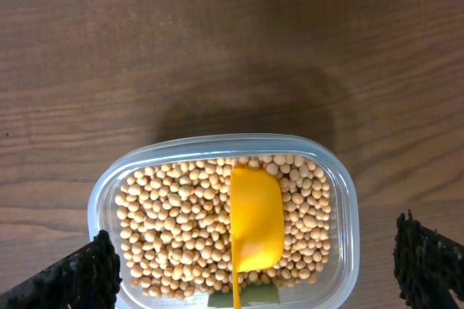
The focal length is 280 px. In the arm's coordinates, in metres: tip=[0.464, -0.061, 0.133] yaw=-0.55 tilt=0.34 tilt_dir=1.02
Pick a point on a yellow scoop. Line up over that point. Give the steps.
Yellow scoop: at (256, 201)
Where the gripper would land: (247, 202)
Gap right in the image ≈ 0.005 m
Gap up in the image ≈ 0.000 m
Image right, in the arm's axes = (cos(yaw), sin(yaw)) = (cos(-0.55), sin(-0.55)) = (0.853, -0.523)
Image up, in the arm's axes = (-sin(yaw), cos(yaw)) = (0.523, 0.853)
Move = gap right × image right + gap up × image up = 0.005 × (0.853, -0.523) + 0.000 × (0.523, 0.853) = (0.004, -0.003) m
New position = tip + move = (0.464, -0.061) + (0.004, -0.003) = (0.468, -0.064) m
Length of the move = √(0.004² + (-0.003)²) = 0.005 m
Already lined up (within 0.02 m)? 0.005 < 0.02, so yes
